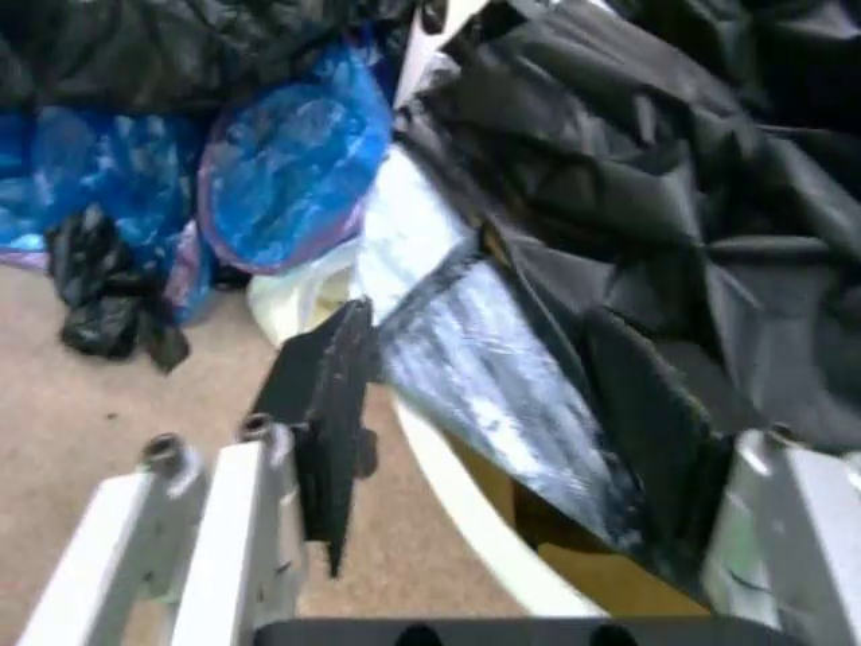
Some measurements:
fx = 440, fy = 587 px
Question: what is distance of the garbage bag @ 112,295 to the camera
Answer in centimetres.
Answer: 49.0 centimetres

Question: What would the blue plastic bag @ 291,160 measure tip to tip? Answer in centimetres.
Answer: 27.6 centimetres

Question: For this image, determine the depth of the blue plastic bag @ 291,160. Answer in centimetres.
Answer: 55.7 centimetres

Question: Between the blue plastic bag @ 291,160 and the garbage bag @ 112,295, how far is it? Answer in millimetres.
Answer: 235 millimetres

